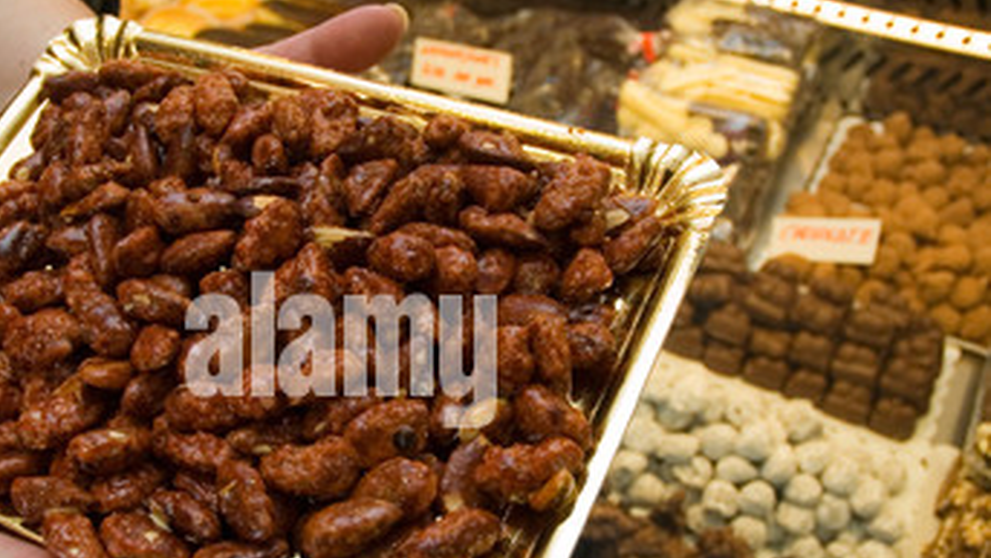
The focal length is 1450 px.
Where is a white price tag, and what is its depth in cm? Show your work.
Position in the image: (827, 238)
Edges: (775, 238), (876, 241)
Span in pixels = √((876 − 775)² + (241 − 238)²) = 101 px
Physical span ≈ 6.6 cm
Distance from the camera = focal length × physical span ÷ span in pixels = 1450 × 6.6 ÷ 101 = 94.8 cm
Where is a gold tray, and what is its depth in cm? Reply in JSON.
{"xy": [524, 547], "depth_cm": 55.3}
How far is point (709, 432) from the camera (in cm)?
85.3
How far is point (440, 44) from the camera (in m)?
1.034
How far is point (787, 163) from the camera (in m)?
1.022
